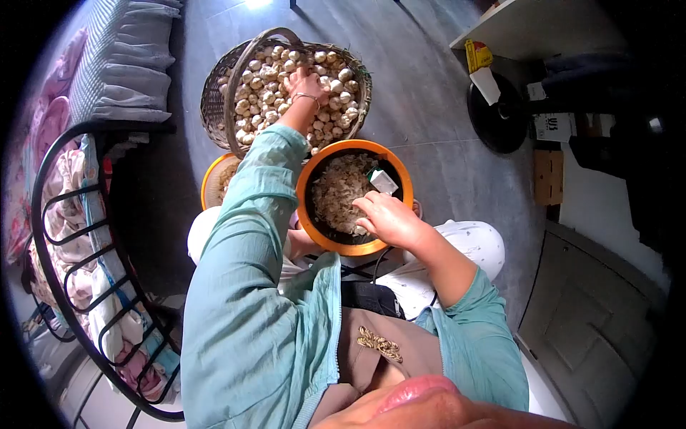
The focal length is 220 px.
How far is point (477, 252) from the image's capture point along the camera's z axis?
0.358 metres

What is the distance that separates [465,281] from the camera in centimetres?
32.3

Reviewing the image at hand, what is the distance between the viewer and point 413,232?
332 millimetres

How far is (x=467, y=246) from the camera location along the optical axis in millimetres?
372

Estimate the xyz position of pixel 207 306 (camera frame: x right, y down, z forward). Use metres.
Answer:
(-0.106, 0.067, 0.140)

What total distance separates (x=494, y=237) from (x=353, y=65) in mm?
535

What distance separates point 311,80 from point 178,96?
63.3 cm

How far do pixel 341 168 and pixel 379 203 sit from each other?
214mm

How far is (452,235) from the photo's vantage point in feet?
1.330

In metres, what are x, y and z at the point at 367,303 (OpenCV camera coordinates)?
(0.047, 0.147, 0.375)

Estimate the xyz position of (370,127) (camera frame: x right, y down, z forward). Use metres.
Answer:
(0.094, -0.315, 0.682)

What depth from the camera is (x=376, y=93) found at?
2.118ft

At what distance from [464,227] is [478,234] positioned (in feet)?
0.119

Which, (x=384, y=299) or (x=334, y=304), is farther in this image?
(x=384, y=299)

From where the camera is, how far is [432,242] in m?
0.326

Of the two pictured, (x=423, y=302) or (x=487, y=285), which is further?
(x=423, y=302)

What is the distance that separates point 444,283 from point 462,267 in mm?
40

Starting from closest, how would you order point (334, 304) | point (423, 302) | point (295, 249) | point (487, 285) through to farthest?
1. point (334, 304)
2. point (487, 285)
3. point (423, 302)
4. point (295, 249)

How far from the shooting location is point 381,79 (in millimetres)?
624

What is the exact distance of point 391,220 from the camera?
1.154 feet

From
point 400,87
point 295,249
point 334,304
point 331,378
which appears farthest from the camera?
point 400,87

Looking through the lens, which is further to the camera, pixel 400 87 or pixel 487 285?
pixel 400 87

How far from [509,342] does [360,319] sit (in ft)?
0.757
